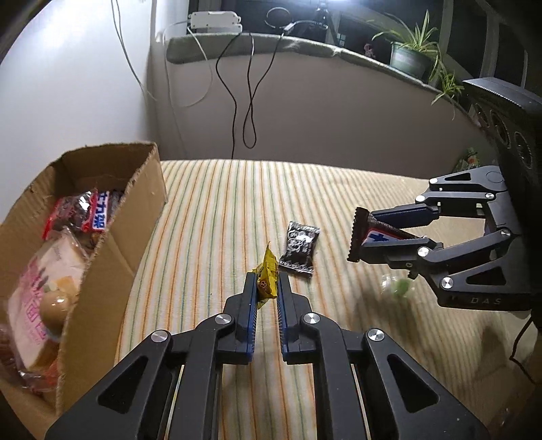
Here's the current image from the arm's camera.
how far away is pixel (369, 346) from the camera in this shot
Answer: 0.058 m
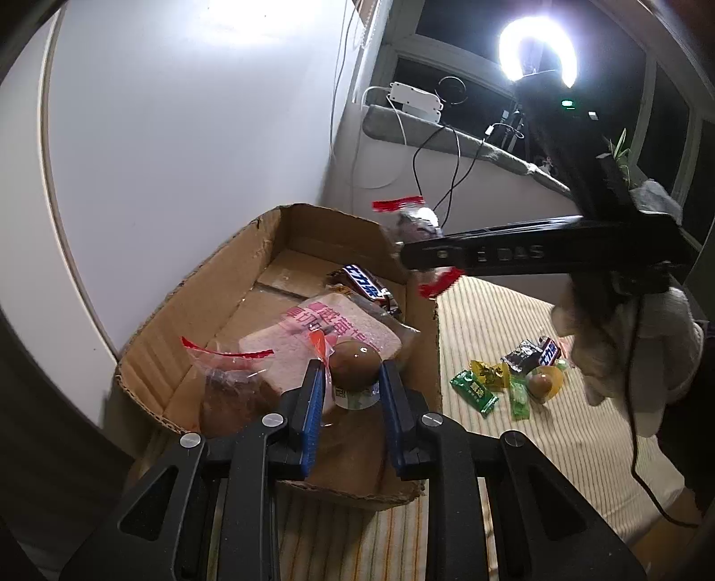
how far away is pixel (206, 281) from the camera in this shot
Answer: 0.184 m
